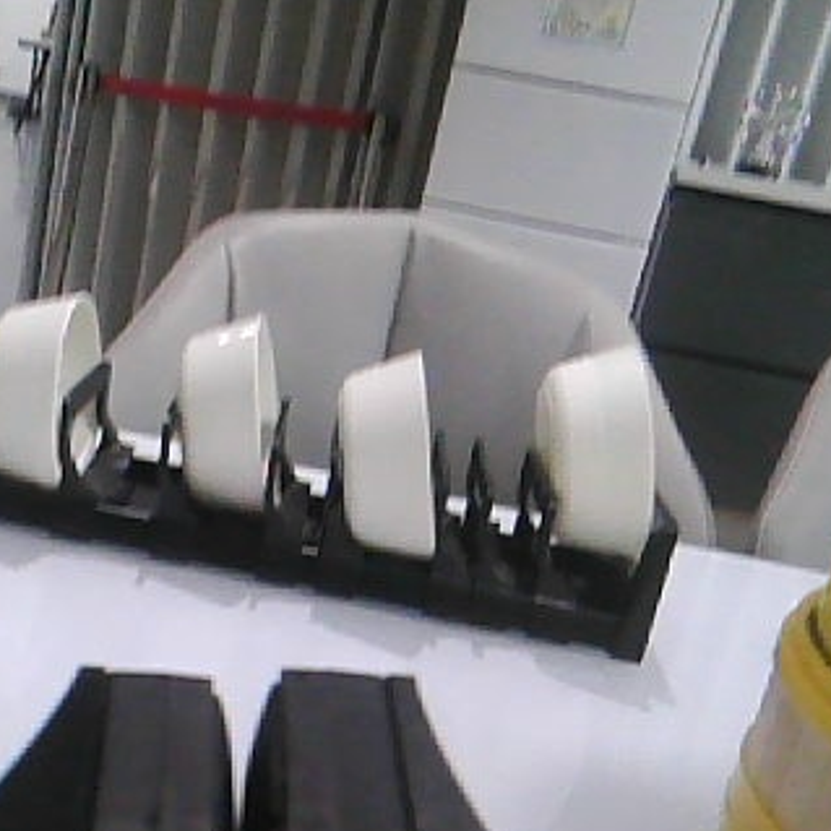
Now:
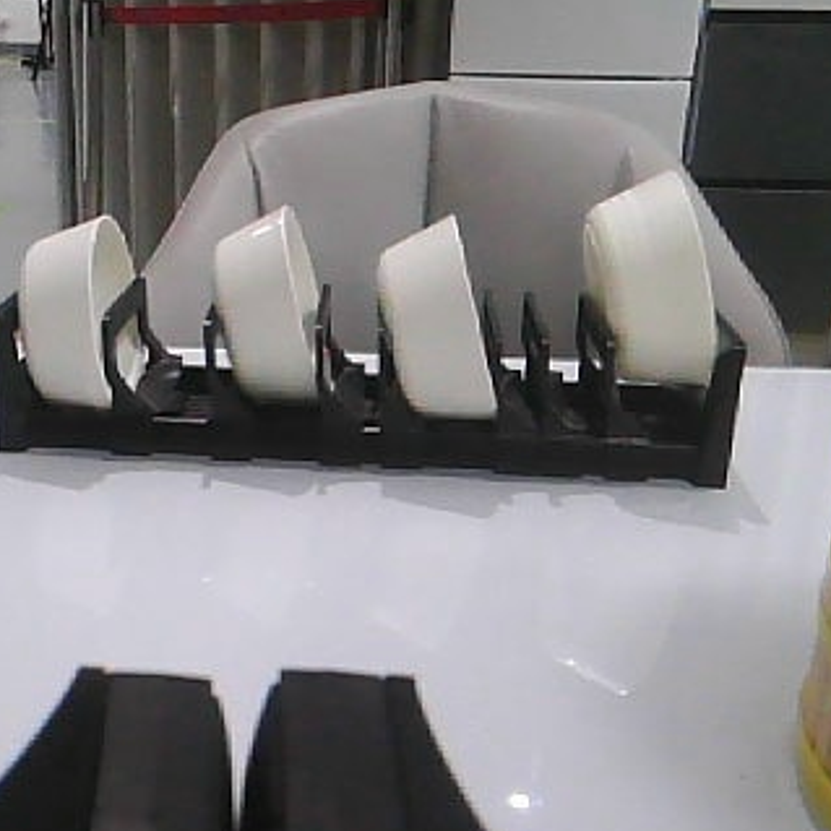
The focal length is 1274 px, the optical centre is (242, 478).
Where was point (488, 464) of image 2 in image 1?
[418, 604]
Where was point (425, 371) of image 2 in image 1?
[372, 502]
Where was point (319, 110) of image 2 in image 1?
[301, 221]
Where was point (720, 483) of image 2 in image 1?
[636, 657]
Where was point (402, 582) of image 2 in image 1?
hidden
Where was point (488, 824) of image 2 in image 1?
out of view
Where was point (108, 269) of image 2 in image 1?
[77, 349]
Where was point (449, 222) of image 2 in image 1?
[415, 359]
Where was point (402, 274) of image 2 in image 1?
[363, 403]
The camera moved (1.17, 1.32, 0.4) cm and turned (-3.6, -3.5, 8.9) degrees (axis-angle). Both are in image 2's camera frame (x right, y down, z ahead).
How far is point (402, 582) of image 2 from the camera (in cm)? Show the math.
Match in image 1: hidden, so can't triangulate
Depth ≈ 58.2 cm
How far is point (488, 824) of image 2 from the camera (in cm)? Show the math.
Match in image 1: out of view, so can't triangulate
Depth ≈ 42.1 cm
